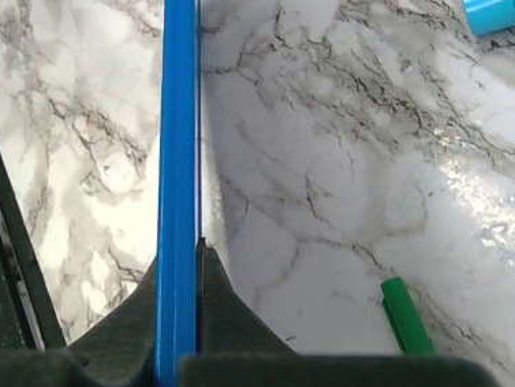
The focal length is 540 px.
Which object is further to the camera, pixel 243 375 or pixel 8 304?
pixel 8 304

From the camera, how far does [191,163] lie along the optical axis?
8.6 cm

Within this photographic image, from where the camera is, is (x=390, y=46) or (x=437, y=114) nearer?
(x=437, y=114)

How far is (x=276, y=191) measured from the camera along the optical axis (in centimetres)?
30.7

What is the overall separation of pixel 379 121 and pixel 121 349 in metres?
0.236

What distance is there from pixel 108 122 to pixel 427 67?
22.0 cm

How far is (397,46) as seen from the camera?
0.972 feet

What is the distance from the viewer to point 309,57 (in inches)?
12.60

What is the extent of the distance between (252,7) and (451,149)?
0.528 ft

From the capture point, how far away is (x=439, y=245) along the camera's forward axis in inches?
10.29

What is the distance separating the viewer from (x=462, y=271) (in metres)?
0.254

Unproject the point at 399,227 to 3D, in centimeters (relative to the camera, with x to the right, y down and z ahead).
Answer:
(7.0, 1.7, 27.2)

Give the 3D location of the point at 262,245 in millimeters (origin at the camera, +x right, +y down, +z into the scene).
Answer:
(3, 29, 303)

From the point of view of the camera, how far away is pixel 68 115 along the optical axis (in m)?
0.407

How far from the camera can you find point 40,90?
432 mm

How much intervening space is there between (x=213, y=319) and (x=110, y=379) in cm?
3.2

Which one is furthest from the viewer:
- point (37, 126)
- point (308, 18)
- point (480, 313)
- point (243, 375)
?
point (37, 126)

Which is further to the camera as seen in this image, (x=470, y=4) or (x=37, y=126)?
(x=37, y=126)

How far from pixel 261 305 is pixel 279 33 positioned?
0.166 meters

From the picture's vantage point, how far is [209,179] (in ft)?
1.083

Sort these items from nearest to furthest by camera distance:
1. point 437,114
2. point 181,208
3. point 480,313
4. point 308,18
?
point 181,208 < point 480,313 < point 437,114 < point 308,18

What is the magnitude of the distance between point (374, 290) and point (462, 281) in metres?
0.040

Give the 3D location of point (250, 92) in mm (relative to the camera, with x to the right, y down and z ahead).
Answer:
(-5, -63, 333)
